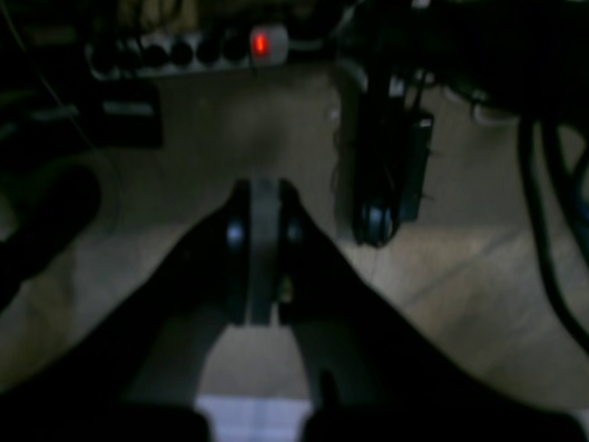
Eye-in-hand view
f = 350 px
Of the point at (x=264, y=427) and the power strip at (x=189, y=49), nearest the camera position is the power strip at (x=189, y=49).
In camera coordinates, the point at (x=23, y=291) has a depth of eighty-four centimetres.
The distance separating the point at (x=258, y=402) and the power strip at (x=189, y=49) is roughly ninety centimetres.
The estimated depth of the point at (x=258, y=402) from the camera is ninety-seven centimetres.
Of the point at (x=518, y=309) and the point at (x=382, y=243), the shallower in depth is the point at (x=382, y=243).
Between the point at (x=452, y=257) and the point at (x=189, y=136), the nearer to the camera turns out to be the point at (x=189, y=136).
